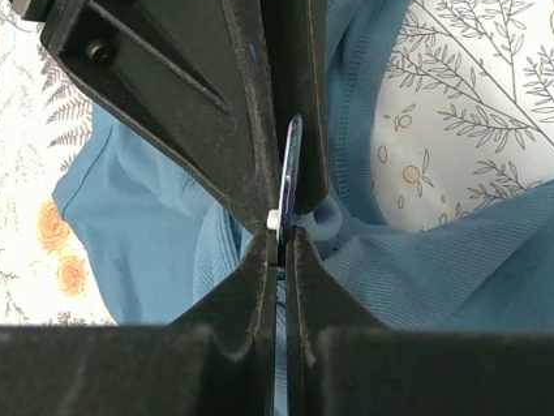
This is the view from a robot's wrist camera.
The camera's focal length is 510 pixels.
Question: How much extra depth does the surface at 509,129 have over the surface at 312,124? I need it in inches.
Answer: Around 2.7 inches, I think.

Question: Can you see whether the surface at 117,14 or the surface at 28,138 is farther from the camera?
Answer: The surface at 28,138 is further.

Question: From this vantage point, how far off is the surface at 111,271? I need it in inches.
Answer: It's roughly 12.9 inches from the lens.

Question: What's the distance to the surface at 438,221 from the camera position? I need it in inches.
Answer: Looks like 9.4 inches.

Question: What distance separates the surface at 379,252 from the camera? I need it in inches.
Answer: It's roughly 8.1 inches from the lens.

